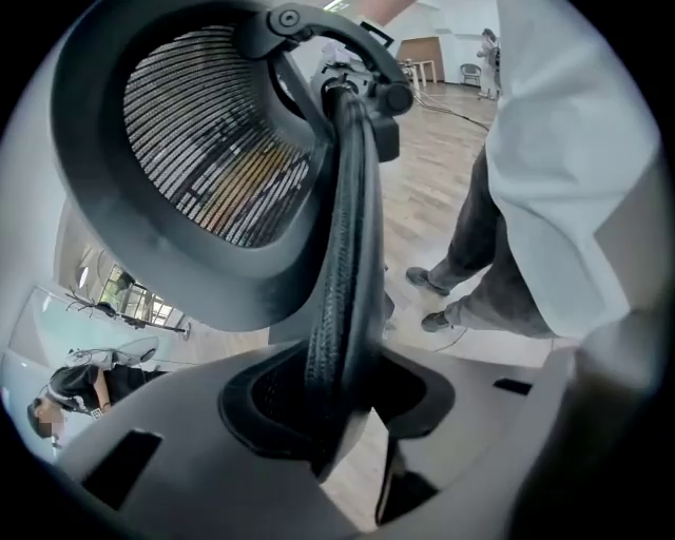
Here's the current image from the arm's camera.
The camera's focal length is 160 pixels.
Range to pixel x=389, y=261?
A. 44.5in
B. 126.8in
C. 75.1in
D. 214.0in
A.
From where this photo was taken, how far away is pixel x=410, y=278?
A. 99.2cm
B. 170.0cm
A.
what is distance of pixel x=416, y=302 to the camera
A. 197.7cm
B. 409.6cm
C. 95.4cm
C.
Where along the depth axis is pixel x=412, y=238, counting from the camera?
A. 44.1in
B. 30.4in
A.
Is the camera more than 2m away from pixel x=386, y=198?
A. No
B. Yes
A.
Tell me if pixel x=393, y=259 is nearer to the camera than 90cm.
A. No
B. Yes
A.
